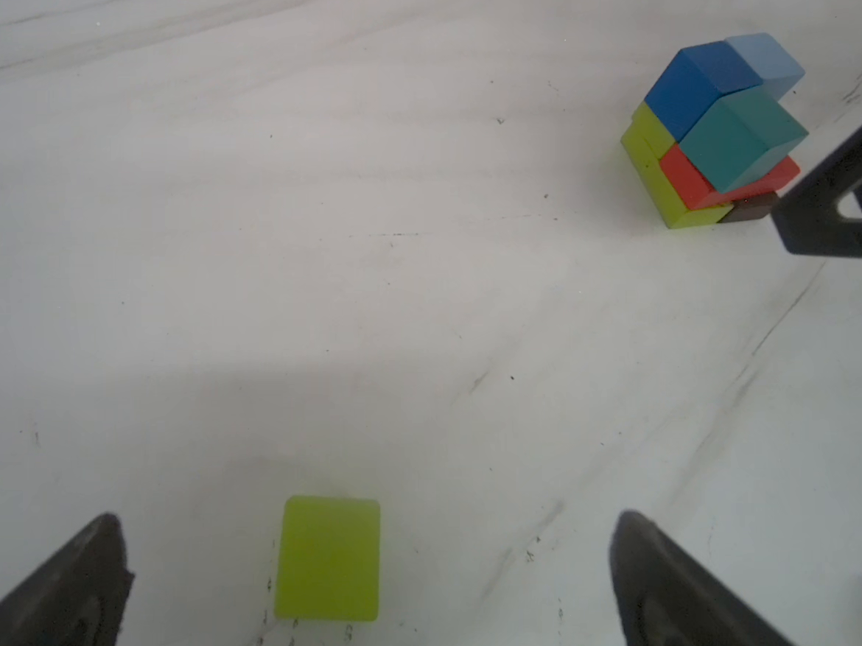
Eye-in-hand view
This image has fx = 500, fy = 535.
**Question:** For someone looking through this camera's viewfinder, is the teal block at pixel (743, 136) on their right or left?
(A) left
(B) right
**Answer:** B

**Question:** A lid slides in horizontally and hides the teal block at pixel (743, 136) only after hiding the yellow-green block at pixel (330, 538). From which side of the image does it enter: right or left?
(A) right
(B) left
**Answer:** B

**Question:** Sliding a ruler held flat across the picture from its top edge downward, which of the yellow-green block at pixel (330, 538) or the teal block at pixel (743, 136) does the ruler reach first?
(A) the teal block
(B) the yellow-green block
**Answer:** A

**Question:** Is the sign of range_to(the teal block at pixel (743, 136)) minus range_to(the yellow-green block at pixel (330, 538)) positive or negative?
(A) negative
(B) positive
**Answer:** B

